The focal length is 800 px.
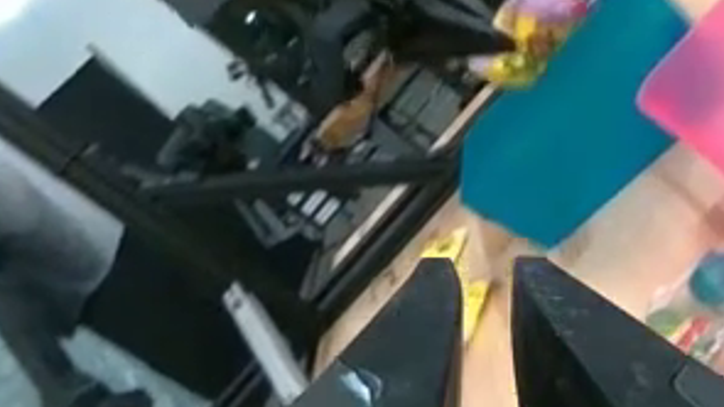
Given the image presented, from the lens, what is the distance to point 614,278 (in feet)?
1.44

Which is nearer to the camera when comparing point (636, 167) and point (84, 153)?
point (636, 167)

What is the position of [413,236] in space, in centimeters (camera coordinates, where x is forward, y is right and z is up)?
(80.2, 5.3, -3.2)

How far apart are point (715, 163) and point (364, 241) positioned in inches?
19.77

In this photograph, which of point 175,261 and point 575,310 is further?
point 175,261

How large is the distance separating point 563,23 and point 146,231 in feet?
1.59

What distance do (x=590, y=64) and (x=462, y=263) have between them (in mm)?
222

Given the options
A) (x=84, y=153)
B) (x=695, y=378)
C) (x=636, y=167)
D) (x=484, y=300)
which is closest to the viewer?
(x=695, y=378)

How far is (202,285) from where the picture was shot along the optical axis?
85.1cm

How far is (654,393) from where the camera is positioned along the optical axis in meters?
0.07

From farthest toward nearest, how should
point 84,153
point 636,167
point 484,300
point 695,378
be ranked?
point 84,153, point 484,300, point 636,167, point 695,378

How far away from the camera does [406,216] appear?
804mm

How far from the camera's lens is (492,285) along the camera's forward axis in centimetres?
57.3

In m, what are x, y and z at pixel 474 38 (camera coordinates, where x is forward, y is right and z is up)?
(0.501, 0.073, 0.106)

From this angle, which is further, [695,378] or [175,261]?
[175,261]

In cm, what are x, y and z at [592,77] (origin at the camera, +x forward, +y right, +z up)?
(46.9, 13.9, 7.6)

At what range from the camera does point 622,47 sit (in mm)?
461

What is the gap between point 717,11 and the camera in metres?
0.38

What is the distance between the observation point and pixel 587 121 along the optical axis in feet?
1.55

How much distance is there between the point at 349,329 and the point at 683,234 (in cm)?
43.1

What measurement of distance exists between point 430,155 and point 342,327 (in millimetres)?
192

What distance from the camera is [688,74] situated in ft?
1.28

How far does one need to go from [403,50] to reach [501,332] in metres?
0.19
